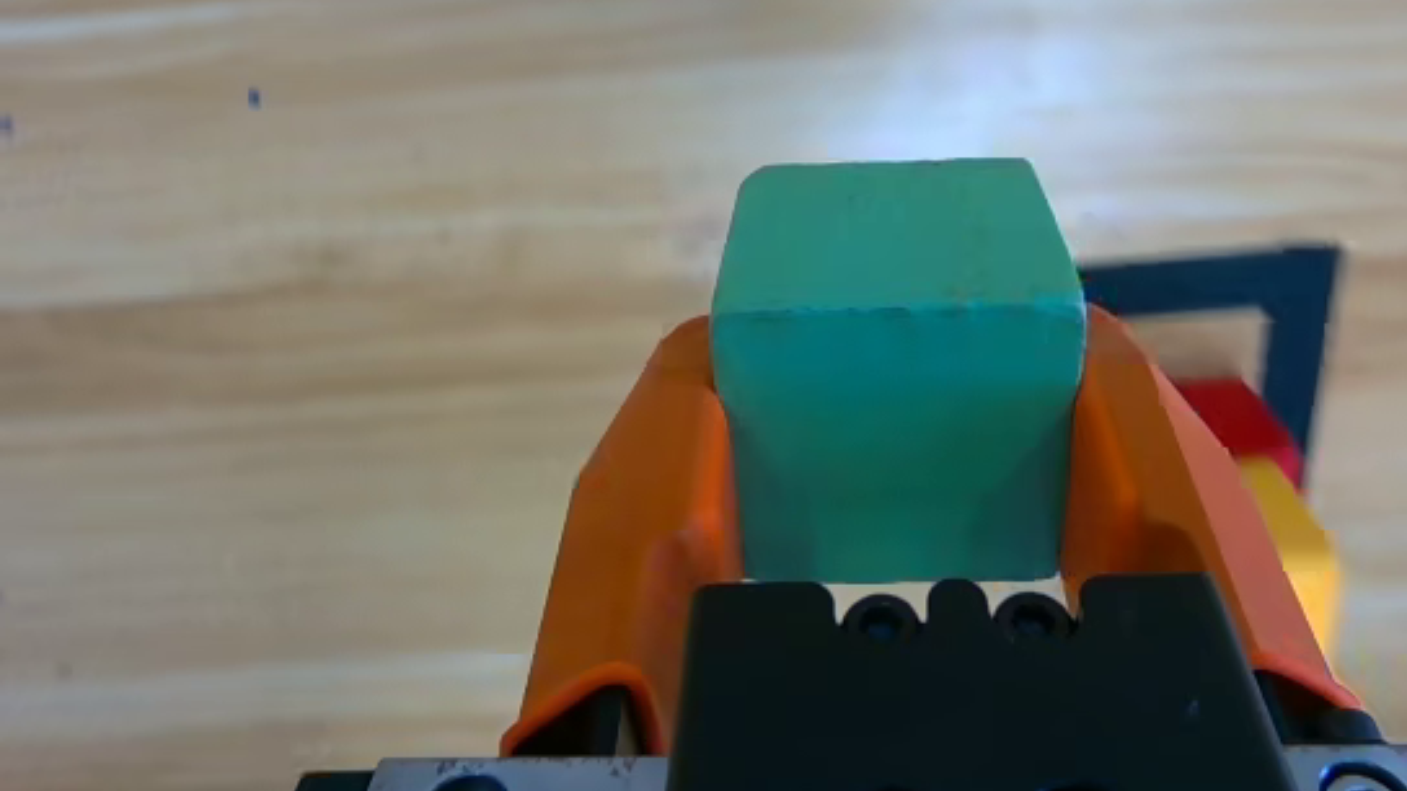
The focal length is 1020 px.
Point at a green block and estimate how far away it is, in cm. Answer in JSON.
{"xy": [898, 308], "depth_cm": 11.0}
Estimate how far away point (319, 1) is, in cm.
25.2
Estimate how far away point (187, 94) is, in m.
0.262
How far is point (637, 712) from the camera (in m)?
0.085
